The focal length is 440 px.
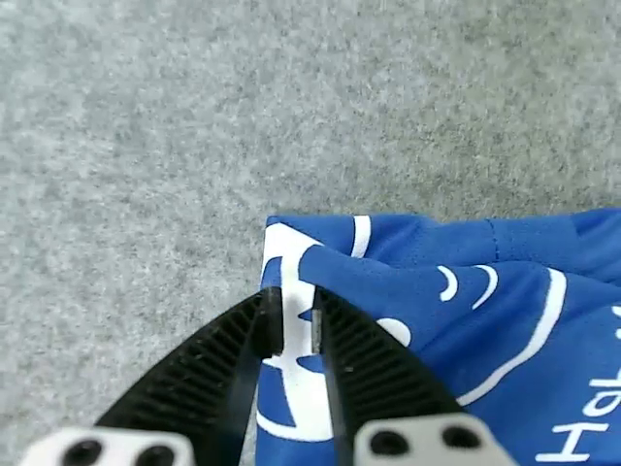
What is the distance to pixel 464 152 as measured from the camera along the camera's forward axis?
14.2cm

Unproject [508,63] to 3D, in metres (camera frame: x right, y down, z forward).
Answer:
(0.067, -0.052, 0.141)

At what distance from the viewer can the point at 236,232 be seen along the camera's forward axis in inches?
5.51

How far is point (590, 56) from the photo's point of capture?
14.2 cm

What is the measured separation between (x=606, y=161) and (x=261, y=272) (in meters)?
0.12

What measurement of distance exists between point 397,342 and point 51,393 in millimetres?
112

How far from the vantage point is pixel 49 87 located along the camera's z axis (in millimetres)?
132

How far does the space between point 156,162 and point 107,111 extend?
21mm

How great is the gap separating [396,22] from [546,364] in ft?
0.36

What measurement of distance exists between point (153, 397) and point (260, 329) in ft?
0.11

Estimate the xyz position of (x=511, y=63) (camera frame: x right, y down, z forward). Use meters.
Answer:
(0.068, -0.052, 0.141)

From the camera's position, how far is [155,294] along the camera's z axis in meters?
0.14

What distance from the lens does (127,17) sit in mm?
133

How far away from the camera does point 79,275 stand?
138mm

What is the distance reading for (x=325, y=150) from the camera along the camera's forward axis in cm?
14.0

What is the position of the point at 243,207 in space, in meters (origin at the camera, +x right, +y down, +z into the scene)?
(-0.018, -0.007, 0.140)

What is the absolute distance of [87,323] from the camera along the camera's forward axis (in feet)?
0.46

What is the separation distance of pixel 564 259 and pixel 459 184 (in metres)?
0.04
